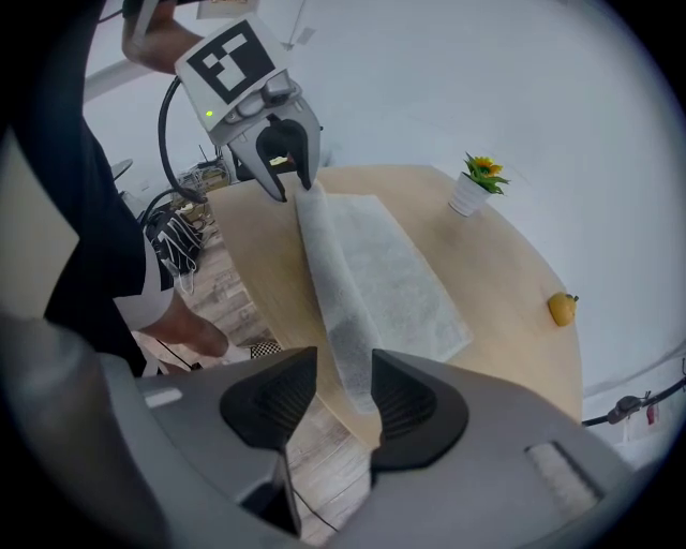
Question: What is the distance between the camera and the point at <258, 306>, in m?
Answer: 0.142

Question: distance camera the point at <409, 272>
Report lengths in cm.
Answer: 20.5

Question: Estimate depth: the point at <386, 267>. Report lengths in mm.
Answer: 200

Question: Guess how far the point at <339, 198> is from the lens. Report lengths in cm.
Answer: 27.7

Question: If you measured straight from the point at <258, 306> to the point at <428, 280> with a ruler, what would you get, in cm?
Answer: 20.6

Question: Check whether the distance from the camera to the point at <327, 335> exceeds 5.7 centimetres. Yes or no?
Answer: Yes.

